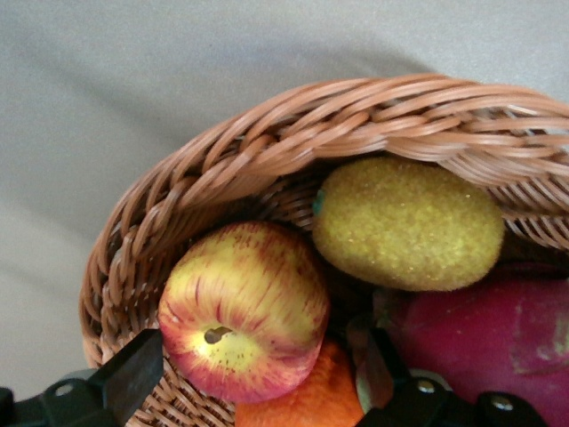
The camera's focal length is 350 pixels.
1. Across, is the apple at pixel (244, 309) bigger than 11 cm? (yes/no)
no
2. Set the gripper width for the kiwi at pixel (402, 224): how wide is it?
~4.2 cm
3. The kiwi at pixel (402, 224) — real length?
~6.4 cm
4. Depth to the wicker basket at pixel (260, 165), please.
~10.2 cm
